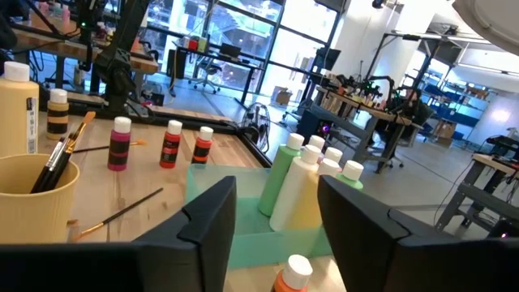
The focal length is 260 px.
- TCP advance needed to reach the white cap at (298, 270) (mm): 104
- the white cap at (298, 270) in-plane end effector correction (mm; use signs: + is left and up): [-29, -154]
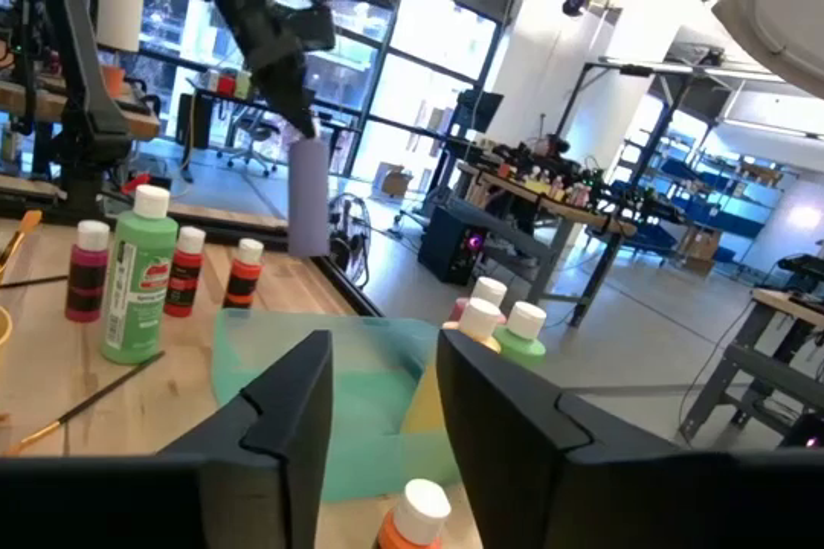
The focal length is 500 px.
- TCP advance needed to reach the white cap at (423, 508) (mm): 104
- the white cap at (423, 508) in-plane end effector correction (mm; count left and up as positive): [-29, -154]
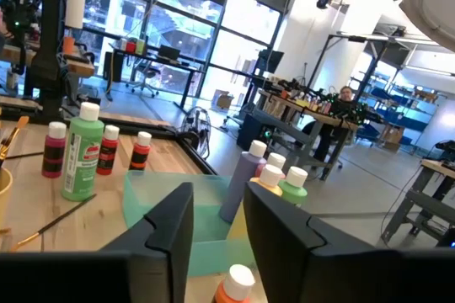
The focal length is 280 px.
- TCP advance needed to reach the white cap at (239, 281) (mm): 103
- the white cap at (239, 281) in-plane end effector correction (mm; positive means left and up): [-29, -154]
